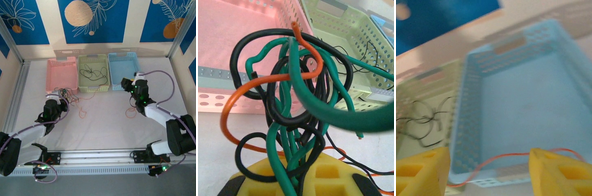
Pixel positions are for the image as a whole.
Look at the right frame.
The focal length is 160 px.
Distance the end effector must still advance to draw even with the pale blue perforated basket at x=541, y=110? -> 184 mm
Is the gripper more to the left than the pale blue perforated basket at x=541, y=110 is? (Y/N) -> Y
